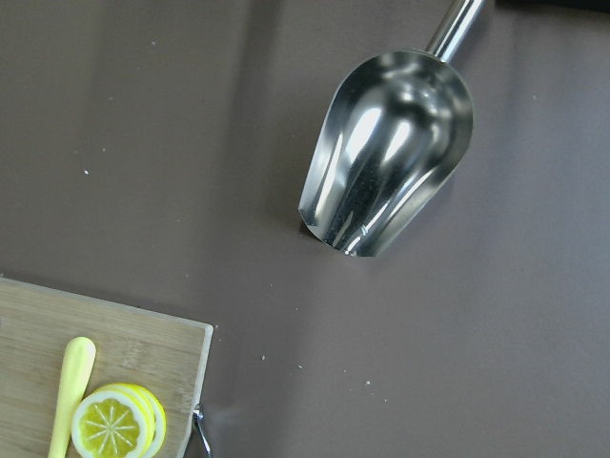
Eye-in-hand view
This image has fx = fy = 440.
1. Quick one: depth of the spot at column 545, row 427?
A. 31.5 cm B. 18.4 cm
A
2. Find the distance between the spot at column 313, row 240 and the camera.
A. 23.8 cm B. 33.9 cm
B
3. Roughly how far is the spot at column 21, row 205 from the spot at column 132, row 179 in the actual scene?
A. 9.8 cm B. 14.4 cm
A
